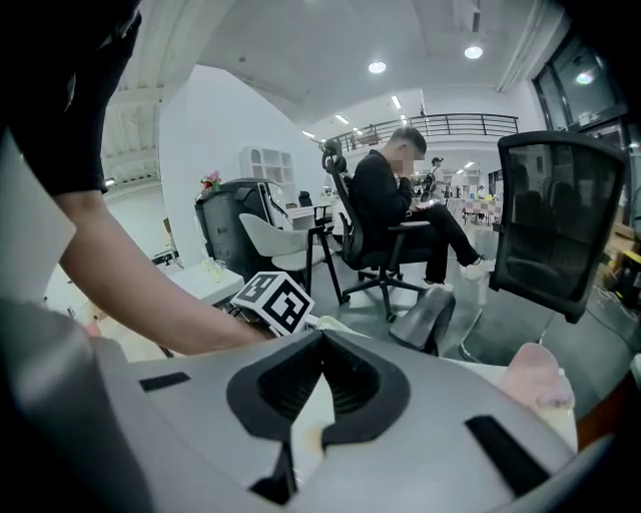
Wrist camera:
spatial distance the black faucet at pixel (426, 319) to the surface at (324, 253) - 87.5 centimetres.
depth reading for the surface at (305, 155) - 322.4 centimetres.
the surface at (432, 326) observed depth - 10.3 centimetres.
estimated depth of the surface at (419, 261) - 83.7 centimetres.
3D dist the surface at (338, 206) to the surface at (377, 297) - 140.3 centimetres.
